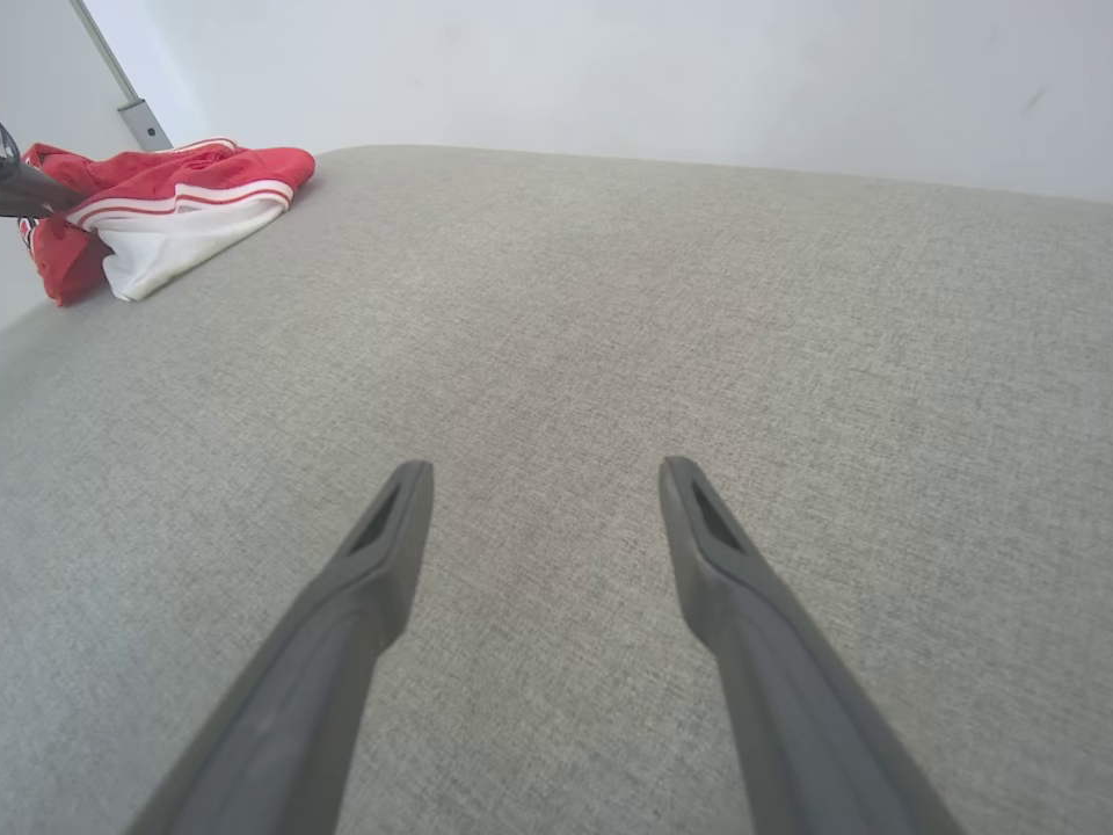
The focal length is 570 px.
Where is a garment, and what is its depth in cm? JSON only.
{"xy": [179, 201], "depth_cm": 34.8}
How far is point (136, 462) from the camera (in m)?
0.226
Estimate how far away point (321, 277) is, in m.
0.292
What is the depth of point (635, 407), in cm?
18.3
